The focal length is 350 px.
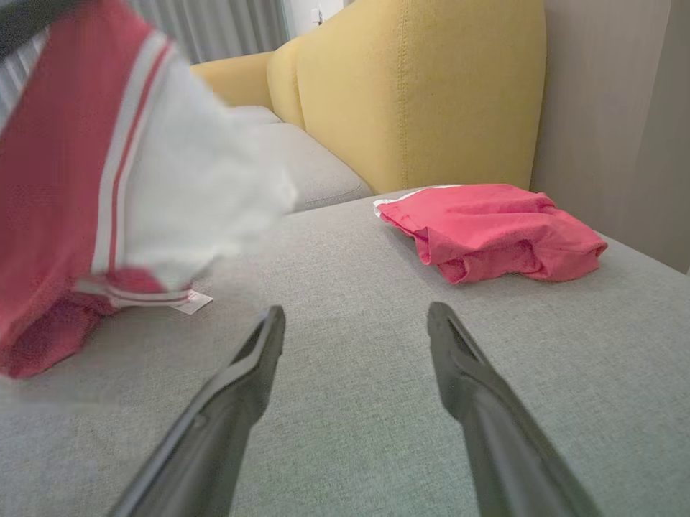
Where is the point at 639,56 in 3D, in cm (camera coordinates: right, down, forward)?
(42.3, -29.2, 50.6)

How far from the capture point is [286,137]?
1121 mm

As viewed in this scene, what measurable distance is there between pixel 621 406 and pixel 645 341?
0.068 metres

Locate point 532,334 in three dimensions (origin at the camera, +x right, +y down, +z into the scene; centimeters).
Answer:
(13.5, 5.5, 24.8)

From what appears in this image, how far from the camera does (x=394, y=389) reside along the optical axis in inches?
8.65

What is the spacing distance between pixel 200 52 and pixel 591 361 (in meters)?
3.763

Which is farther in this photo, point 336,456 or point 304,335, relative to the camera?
point 304,335

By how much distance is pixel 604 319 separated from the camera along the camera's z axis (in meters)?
0.255

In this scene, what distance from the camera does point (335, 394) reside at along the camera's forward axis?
0.721 feet

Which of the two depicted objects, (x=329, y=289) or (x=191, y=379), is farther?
(x=329, y=289)

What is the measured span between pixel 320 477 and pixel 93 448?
0.140m

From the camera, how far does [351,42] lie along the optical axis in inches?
29.69

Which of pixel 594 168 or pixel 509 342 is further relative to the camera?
pixel 594 168

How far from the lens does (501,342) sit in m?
0.244

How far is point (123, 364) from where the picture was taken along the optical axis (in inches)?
10.03

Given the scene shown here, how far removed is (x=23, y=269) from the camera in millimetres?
228

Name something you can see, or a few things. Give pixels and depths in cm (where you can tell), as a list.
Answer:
- grey sofa seat (351,431): 19.8 cm
- red garment (26,215)

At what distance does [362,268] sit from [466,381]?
26.2cm
